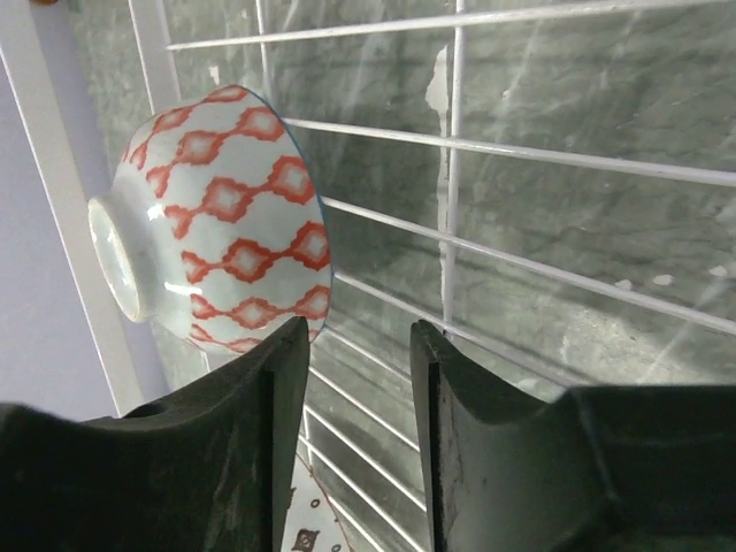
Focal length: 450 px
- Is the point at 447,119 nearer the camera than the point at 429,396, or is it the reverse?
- The point at 429,396
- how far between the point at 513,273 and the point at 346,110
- 10.3 cm
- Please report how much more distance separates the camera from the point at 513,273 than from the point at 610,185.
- 3.3 cm
